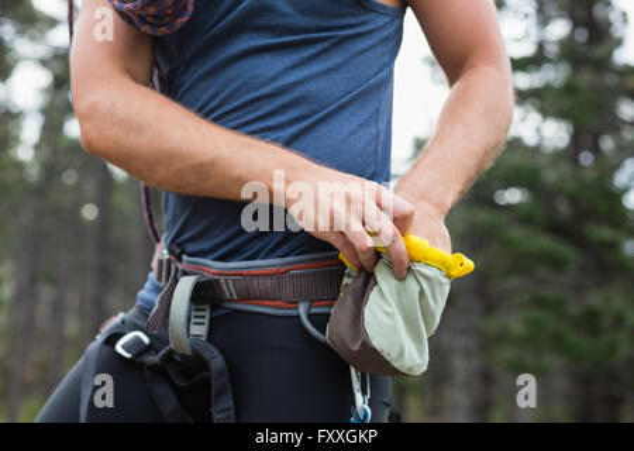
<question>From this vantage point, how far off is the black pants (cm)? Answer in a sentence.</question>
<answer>Looking through the camera, the black pants are about 109.0 centimetres away.</answer>
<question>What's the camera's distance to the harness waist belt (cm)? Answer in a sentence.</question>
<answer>Seen from the camera, the harness waist belt lies at a depth of 109.0 centimetres.</answer>
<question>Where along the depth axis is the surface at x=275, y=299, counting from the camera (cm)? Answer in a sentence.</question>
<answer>The estimated depth of the surface at x=275, y=299 from the camera is 108.9 centimetres.</answer>
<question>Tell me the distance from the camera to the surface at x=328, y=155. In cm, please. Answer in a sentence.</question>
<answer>The camera's distance to the surface at x=328, y=155 comes out to 111.4 centimetres.</answer>
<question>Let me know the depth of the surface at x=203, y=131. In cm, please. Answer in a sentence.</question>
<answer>The surface at x=203, y=131 has a depth from the camera of 101.9 centimetres.</answer>
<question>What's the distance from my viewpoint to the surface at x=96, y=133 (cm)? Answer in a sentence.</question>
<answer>The distance from the camera to the surface at x=96, y=133 is 104.0 centimetres.</answer>
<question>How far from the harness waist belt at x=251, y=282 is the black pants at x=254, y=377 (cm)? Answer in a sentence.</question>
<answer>Going straight from the black pants at x=254, y=377 to the harness waist belt at x=251, y=282 covers 11.9 centimetres.</answer>
